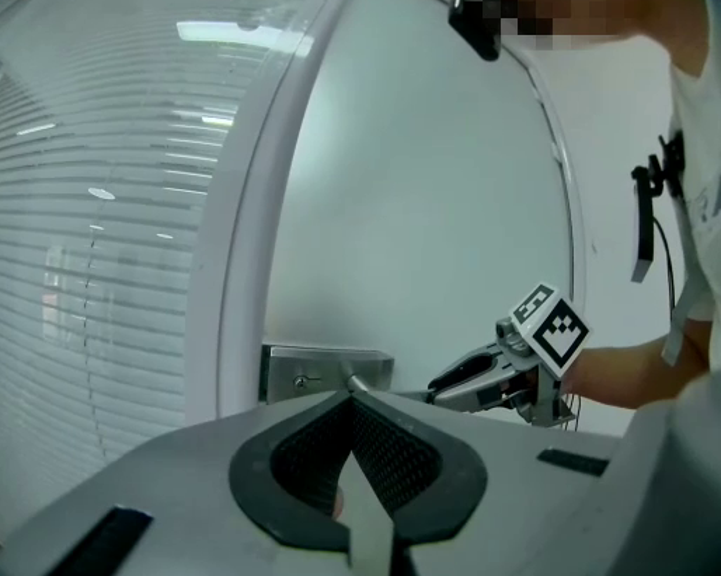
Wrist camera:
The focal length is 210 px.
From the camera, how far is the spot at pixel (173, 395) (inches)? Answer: Approximately 7.1 inches
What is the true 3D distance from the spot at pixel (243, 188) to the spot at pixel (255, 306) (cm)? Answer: Approximately 13.2 centimetres
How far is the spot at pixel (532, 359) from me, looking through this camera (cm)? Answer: Approximately 18.3 centimetres
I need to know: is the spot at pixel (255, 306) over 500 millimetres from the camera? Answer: No
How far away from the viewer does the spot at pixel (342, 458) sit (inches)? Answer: Approximately 3.5 inches
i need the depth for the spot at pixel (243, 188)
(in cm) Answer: Approximately 20.1 centimetres
